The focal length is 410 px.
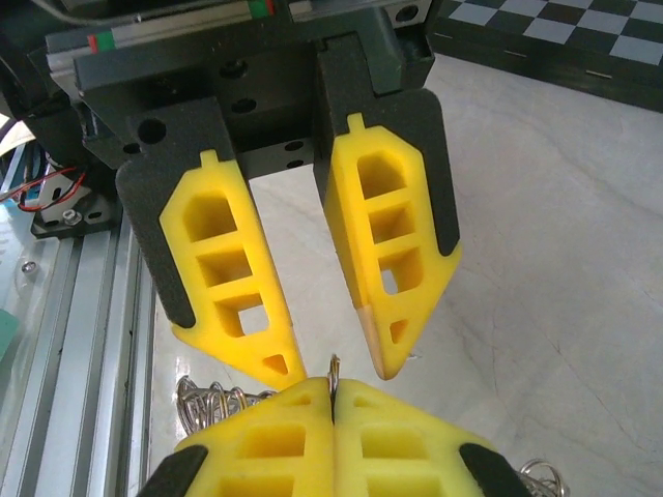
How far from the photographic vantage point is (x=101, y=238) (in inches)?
12.95

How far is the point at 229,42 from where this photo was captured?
0.09 m

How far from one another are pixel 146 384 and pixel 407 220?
223 millimetres

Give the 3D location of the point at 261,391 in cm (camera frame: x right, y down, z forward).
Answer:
(-3.9, 8.6, 24.5)

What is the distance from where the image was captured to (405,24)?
11.2cm

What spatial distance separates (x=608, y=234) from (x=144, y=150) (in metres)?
0.33

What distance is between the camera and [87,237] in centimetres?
33.1

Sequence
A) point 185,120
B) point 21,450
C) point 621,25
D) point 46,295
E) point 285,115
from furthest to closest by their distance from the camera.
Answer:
point 621,25 → point 46,295 → point 21,450 → point 285,115 → point 185,120

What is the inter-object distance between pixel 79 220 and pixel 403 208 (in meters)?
0.31

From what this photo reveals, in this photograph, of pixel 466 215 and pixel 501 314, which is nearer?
pixel 501 314

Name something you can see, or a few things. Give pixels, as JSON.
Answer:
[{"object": "keyring", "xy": [334, 371]}]

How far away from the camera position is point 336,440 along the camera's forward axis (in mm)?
65

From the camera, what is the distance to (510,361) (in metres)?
0.25

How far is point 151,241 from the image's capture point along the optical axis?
0.299 feet

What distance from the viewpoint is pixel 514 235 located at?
1.004ft

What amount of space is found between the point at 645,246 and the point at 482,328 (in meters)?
0.14

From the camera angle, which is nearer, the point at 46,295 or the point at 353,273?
the point at 353,273

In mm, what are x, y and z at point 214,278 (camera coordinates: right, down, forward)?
(-27, 7, 99)
